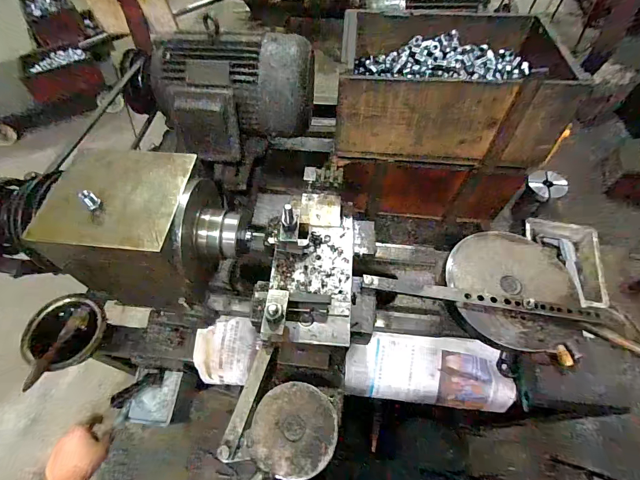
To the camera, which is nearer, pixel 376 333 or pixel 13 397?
pixel 376 333

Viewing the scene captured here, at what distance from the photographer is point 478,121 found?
1.779 ft

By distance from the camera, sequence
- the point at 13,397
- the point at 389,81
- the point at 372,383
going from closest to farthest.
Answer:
the point at 389,81 → the point at 372,383 → the point at 13,397

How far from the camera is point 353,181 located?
2.183 ft

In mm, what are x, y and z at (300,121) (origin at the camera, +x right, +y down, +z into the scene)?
(-40, -232, 659)

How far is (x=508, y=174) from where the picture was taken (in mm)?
625

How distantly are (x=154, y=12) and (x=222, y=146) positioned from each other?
44.2cm

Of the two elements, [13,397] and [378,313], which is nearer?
[378,313]

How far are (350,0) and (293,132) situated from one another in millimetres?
609

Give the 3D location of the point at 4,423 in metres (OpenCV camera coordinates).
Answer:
(-0.959, 0.557, 0.980)

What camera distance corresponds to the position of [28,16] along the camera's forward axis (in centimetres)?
174.9

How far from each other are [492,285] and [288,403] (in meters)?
0.345

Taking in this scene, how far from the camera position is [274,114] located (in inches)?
25.58

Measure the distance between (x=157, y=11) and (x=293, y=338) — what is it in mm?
829

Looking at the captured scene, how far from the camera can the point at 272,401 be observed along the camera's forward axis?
1.349ft

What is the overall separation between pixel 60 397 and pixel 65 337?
0.790 metres

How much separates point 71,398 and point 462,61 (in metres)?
1.493

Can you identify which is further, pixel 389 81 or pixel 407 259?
pixel 407 259

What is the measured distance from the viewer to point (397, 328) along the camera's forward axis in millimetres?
515

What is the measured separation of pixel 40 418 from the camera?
1054 mm

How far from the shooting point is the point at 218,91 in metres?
0.599

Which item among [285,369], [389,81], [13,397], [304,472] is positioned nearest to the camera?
[304,472]

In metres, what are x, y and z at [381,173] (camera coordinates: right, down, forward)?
(0.116, -0.126, 0.651)
